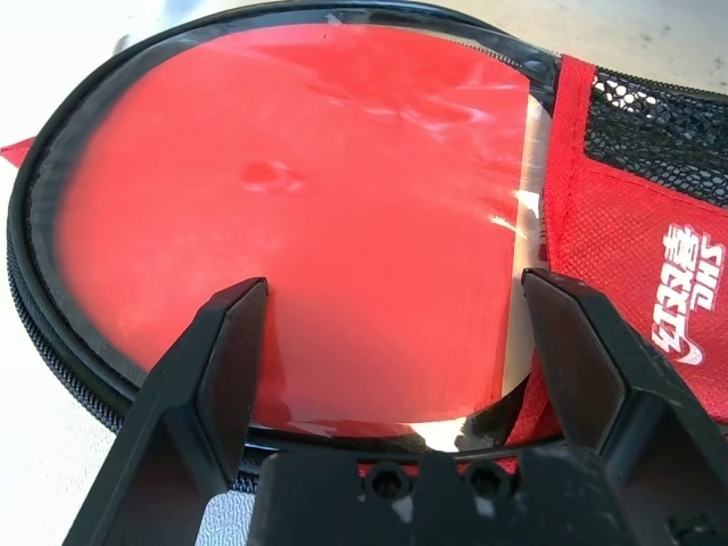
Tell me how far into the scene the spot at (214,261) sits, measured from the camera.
I'd estimate 0.132 m.
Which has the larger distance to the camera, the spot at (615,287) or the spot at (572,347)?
The spot at (615,287) sits farther back.
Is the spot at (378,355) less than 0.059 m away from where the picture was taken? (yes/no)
No
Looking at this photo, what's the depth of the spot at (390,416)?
About 0.112 m.
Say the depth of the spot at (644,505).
0.074 m or so.
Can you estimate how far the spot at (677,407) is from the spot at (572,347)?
I'd say 0.025 m.
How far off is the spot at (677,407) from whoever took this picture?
0.070 m.
